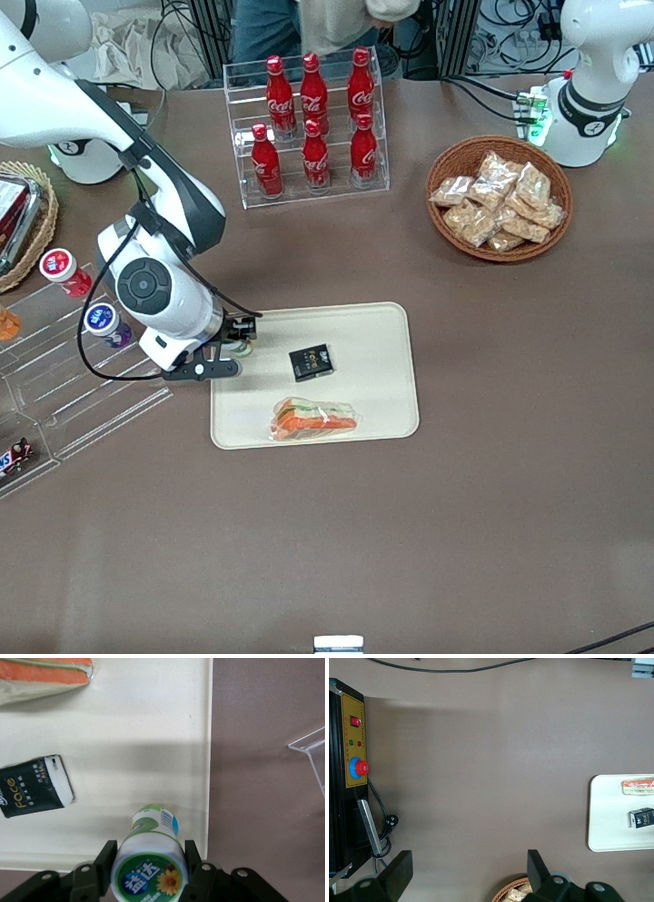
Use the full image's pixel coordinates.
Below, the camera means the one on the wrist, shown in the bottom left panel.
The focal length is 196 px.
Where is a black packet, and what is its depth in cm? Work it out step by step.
Location: (35, 785)
Edge pixels: (29, 760), (38, 811)
Size in pixels = √((38 − 29)² + (811 − 760)²) = 52 px
Real size ≈ 5.4 cm
Distance from the camera = focal length × real size ÷ size in pixels = 196 × 5.4 ÷ 52 = 20.4 cm
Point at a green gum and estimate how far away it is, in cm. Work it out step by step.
Location: (150, 857)
Edge pixels: (117, 853), (183, 853)
Size in pixels = 183 − 117 = 66 px
Real size ≈ 4.5 cm
Distance from the camera = focal length × real size ÷ size in pixels = 196 × 4.5 ÷ 66 = 13.4 cm
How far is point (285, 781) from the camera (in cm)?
19.9
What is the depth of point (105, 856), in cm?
12.0
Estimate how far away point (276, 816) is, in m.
0.211
